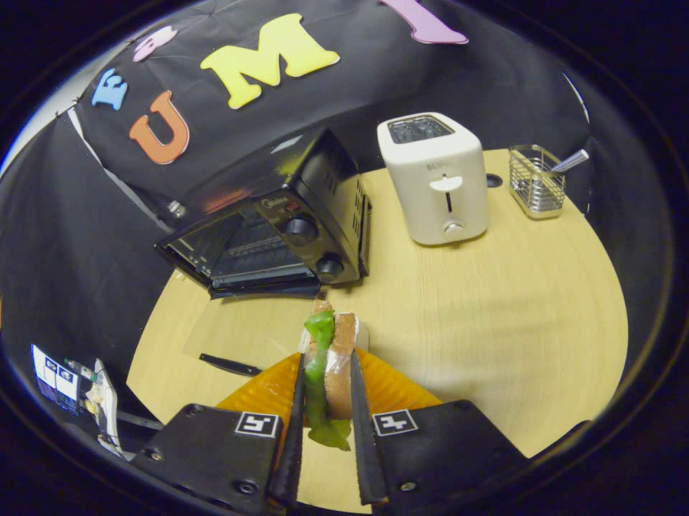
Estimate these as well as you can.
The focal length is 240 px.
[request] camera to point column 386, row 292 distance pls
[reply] About 31.9 cm
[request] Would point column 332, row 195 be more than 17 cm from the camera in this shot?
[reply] Yep
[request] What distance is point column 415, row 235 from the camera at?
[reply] About 33.5 cm
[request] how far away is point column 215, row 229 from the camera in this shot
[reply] About 42.7 cm
